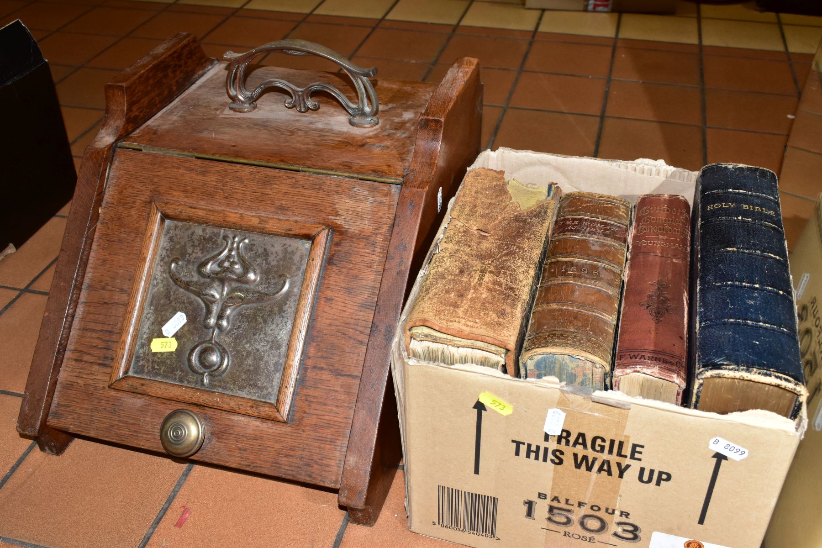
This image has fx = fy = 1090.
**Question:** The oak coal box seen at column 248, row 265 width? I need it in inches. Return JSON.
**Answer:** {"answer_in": 13.7}

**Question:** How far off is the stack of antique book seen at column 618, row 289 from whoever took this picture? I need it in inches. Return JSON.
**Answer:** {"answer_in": 39.5}

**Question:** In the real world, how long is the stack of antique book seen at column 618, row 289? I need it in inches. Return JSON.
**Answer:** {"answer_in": 13.0}

